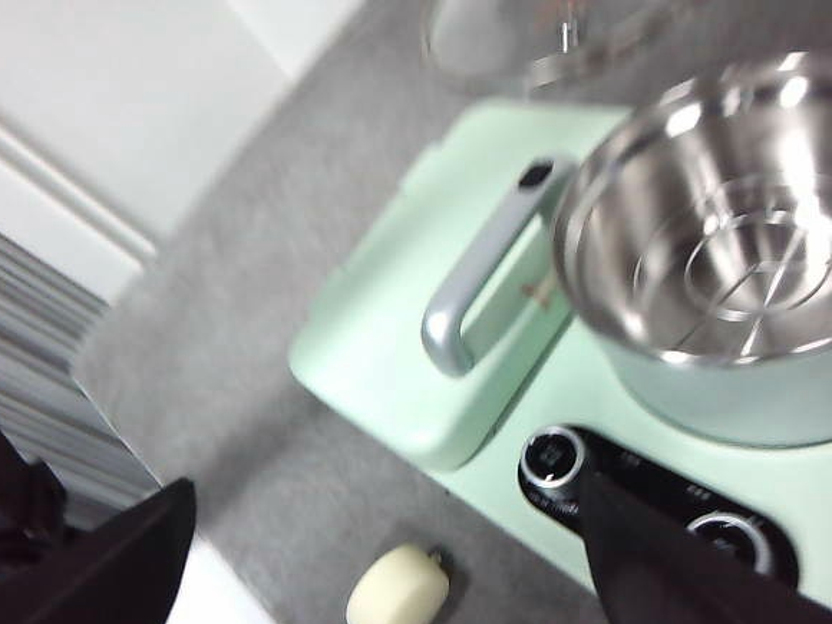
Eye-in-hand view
Operator: What forward advance puts the fingertips level with the smooth bun located at x=398, y=604?
[A] 0.285 metres
[B] 0.186 metres
Robot: [B]
Operator: Say whether I should move up or down, in my camera's view, to point at the smooth bun located at x=398, y=604.
[A] up
[B] down
Robot: [B]
Operator: what sideways move puts the gripper in line with the smooth bun located at x=398, y=604?
Robot: 0.007 metres right.
